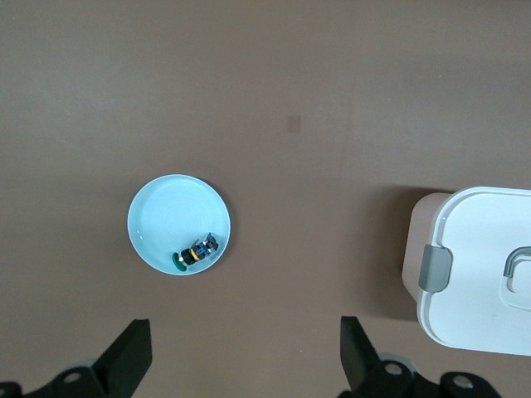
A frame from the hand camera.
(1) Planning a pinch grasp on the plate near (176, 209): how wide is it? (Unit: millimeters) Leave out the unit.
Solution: 183
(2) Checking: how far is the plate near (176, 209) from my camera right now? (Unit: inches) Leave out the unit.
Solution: 23.0
